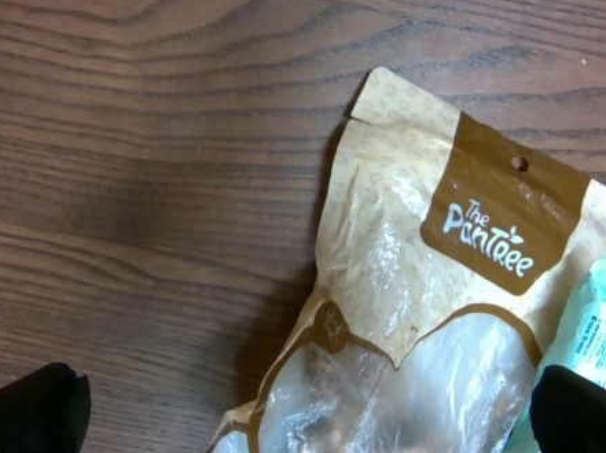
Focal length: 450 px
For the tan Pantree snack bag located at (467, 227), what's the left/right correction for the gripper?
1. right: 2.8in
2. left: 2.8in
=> 1
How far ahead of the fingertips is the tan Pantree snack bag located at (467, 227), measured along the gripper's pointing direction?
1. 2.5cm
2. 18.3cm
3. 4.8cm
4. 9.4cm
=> 4
